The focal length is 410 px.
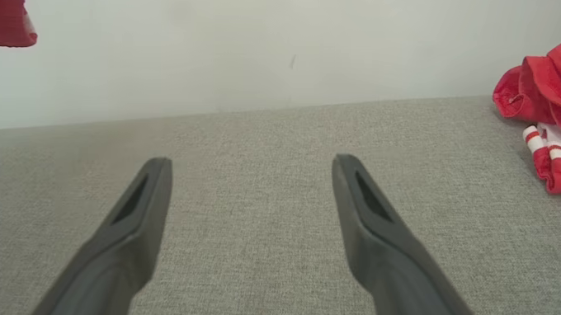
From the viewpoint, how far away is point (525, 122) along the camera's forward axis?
33.2 cm

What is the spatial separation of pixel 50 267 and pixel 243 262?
0.395ft

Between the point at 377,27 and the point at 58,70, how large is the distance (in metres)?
0.465

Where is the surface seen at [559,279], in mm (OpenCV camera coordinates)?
(136, 59, 204)

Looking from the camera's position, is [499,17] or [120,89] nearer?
[499,17]

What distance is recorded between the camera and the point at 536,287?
20.2 cm

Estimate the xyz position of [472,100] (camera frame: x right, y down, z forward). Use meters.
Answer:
(0.178, -0.053, 0.379)

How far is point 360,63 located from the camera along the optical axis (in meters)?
0.528

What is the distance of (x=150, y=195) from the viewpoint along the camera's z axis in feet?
0.303

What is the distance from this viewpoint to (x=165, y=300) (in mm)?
220

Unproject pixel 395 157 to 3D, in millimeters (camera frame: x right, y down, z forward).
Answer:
(85, 0, 305)

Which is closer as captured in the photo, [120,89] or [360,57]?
[360,57]

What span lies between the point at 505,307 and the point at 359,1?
1.278ft

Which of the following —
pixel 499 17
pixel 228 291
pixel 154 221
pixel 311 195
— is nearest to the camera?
pixel 154 221

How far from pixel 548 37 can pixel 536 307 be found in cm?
40.8

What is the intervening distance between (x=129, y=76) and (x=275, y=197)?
398 mm

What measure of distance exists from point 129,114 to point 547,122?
0.531 metres

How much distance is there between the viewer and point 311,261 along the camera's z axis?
0.750 ft

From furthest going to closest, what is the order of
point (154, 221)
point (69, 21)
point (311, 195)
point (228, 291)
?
point (69, 21) → point (311, 195) → point (228, 291) → point (154, 221)

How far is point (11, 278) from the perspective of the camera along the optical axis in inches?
9.62

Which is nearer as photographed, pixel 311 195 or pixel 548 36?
pixel 311 195

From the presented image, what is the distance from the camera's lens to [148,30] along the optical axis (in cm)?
53.6

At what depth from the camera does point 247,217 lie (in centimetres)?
26.4
